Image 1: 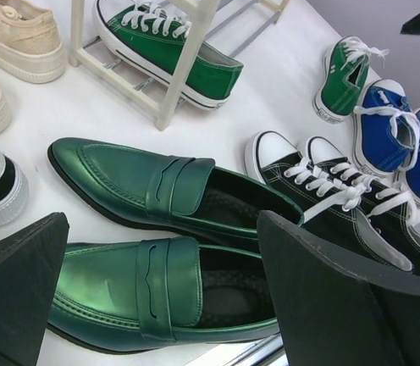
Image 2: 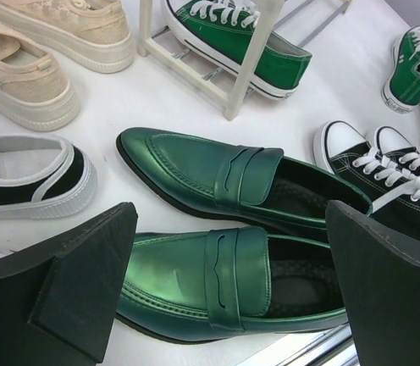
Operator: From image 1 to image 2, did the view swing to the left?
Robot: Yes
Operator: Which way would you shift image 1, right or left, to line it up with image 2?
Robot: Right
